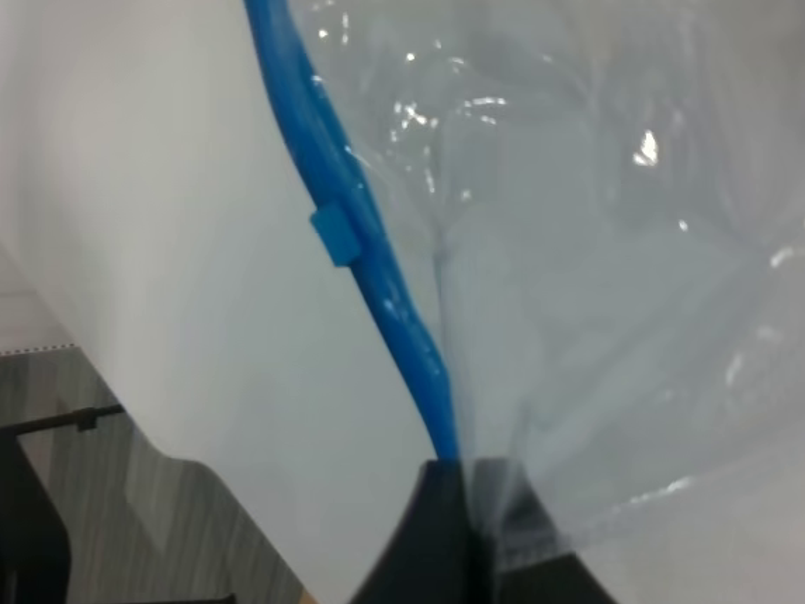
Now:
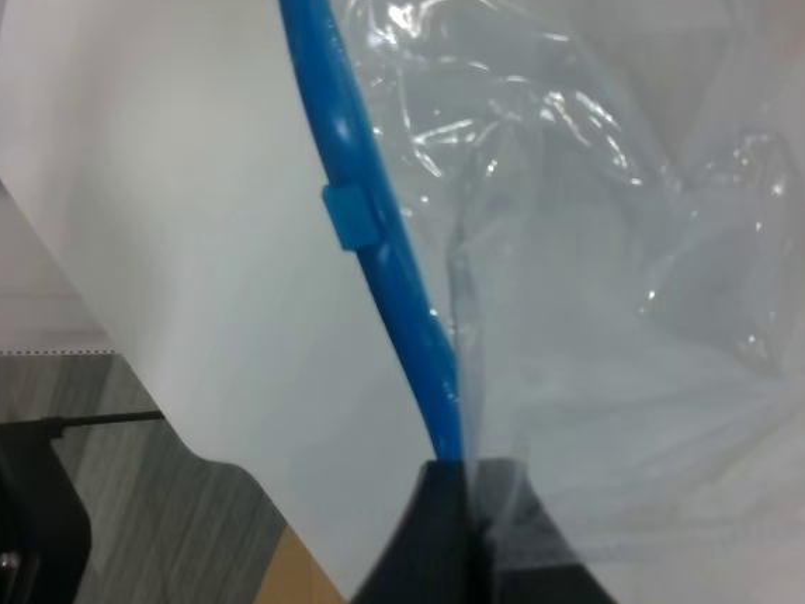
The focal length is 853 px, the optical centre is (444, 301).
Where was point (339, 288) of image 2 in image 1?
[271, 262]
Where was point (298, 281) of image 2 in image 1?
[232, 259]
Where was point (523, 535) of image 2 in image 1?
on the gripper
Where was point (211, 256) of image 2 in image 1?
[150, 240]
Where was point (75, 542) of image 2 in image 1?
[51, 554]
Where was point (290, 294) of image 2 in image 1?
[226, 273]
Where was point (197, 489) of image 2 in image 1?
hidden
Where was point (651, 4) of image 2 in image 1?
out of view
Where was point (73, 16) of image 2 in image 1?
out of view
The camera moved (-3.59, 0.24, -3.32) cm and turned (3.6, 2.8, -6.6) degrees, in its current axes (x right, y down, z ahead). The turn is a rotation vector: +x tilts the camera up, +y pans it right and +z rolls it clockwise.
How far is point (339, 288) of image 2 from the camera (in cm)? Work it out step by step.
Same point in image 1: (271, 262)
Lens distortion: small
Without the rotation = (271, 262) rotated by (-3.6, -2.8, 6.6) degrees = (230, 293)
Disparity in x = 230 - 339 = -109 px
Pixels from centre = 230 - 444 = -214 px
Depth = (focal length * move right - pixels from centre * move ahead) / disparity = (853 * (-3.59) - (-214) * (-3.32)) / (-109) = (-3062.27 - 710.48) / (-109) = -3772.75 / (-109) = 34.6 cm
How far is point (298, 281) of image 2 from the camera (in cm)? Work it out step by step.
Same point in image 1: (232, 259)
Lens distortion: small
Without the rotation = (232, 259) rotated by (-3.6, -2.8, 6.6) degrees = (191, 286)
Disparity in x = 191 - 298 = -107 px
Pixels from centre = 191 - 444 = -253 px
Depth = (focal length * move right - pixels from centre * move ahead) / disparity = (853 * (-3.59) - (-253) * (-3.32)) / (-107) = (-3062.27 - 839.96) / (-107) = -3902.23 / (-107) = 36.5 cm
